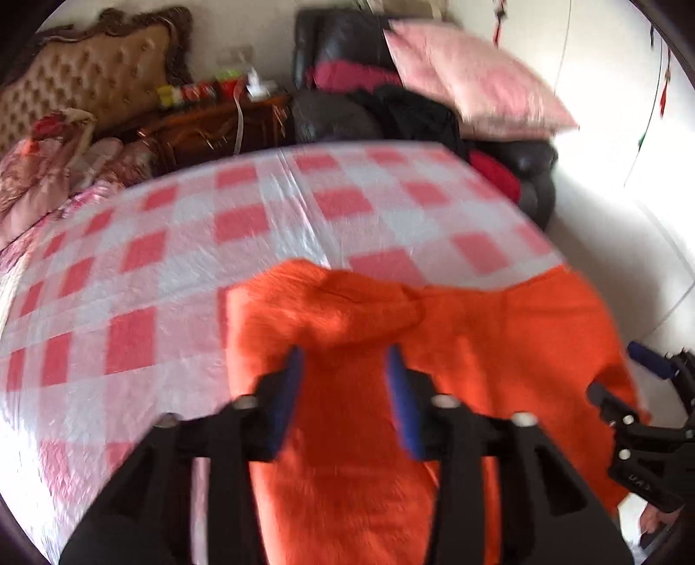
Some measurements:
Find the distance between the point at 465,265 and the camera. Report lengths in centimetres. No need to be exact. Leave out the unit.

24

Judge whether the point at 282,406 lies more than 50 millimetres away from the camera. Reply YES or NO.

YES

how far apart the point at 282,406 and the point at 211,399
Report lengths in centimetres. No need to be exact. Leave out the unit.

10

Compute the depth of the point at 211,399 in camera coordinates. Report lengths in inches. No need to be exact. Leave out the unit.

6

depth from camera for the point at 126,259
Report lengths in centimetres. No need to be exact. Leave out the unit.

22

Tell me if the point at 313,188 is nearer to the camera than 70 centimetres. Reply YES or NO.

YES

